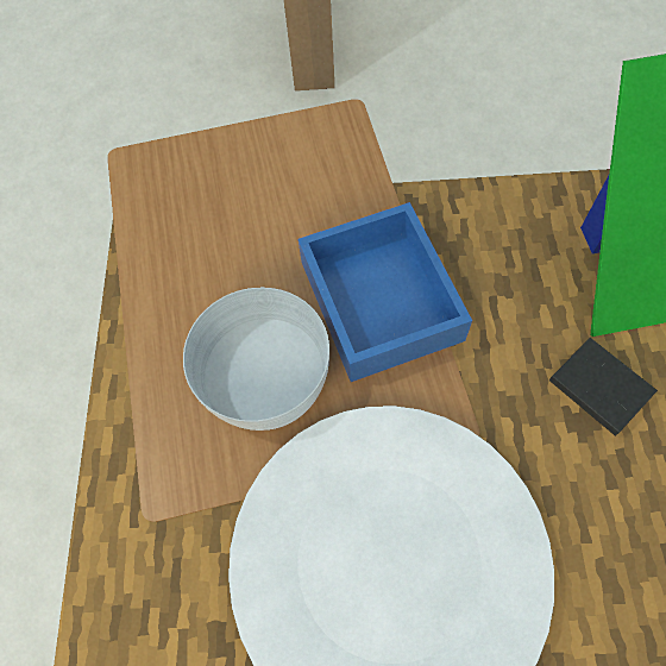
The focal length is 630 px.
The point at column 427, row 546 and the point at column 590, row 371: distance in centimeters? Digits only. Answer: 22.0
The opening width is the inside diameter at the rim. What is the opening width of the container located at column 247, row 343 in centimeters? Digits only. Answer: 12.7
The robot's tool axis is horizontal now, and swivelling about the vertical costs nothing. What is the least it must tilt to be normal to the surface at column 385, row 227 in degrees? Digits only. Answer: 0
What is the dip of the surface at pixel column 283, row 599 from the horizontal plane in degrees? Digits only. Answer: 16
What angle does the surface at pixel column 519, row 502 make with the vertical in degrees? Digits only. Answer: 83
